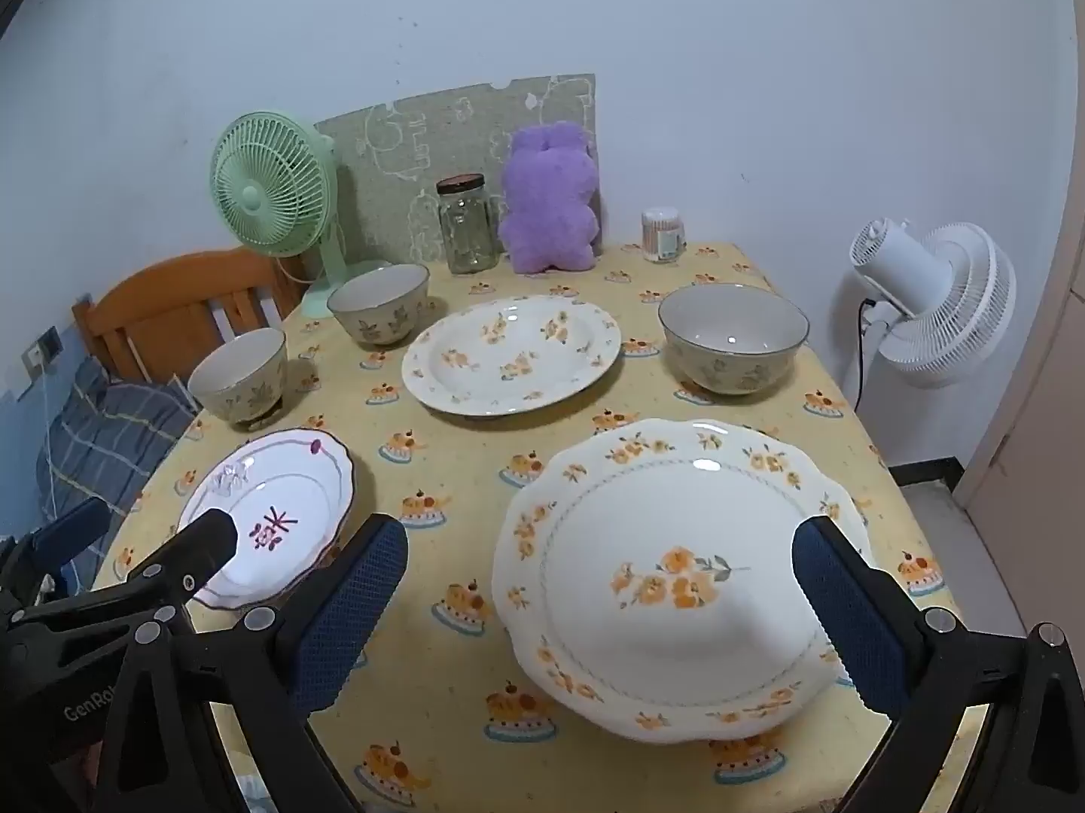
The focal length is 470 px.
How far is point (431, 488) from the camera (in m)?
0.326
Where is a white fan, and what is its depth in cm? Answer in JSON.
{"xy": [934, 300], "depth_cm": 55.6}
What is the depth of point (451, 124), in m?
0.605
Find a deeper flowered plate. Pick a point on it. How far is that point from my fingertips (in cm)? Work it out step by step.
Where the fingertips would meet: pixel (603, 515), depth ≈ 12.9 cm
Deeper flowered plate: pixel (512, 352), depth ≈ 46.2 cm
Ahead = object depth - fingertip depth = 46.2 - 12.9 = 33.3 cm
Right of the fingertips ≈ -8.9 cm
Down from the fingertips ≈ -7.1 cm
Distance = √(ahead² + right² + down²) = √(33.3² + (-8.9)² + (-7.1)²) = 35.2 cm
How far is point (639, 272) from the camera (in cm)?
62.2
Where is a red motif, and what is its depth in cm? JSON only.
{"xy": [275, 520], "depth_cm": 28.8}
